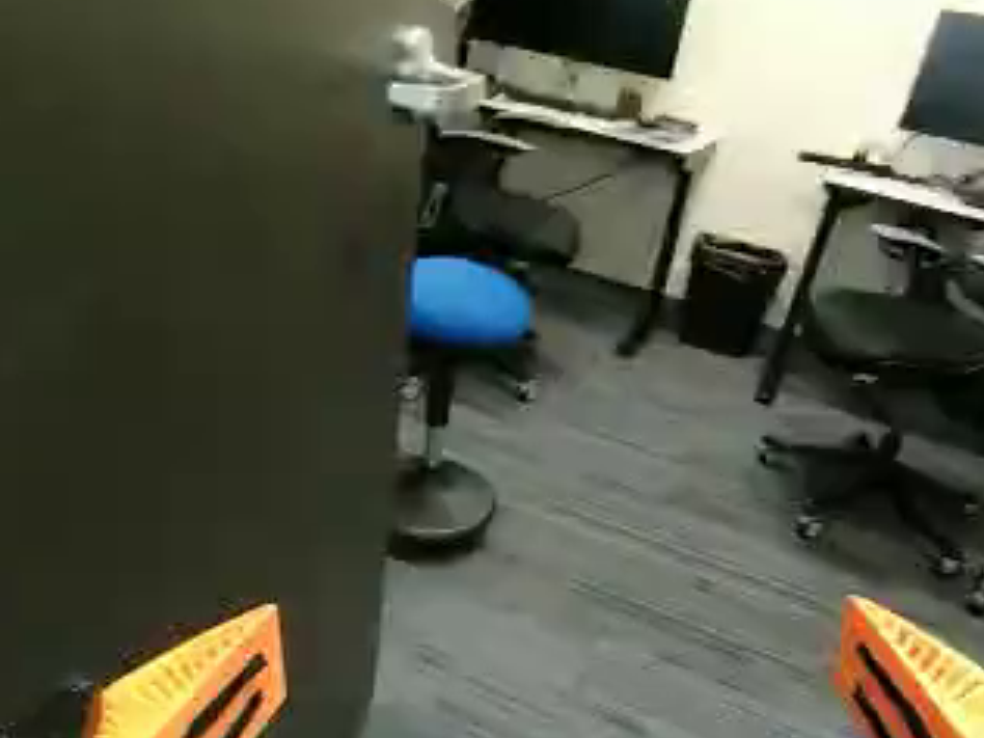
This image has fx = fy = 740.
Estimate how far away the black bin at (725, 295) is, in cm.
293.2
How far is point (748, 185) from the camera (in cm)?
293.8
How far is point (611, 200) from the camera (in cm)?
314.6
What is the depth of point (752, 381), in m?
2.822
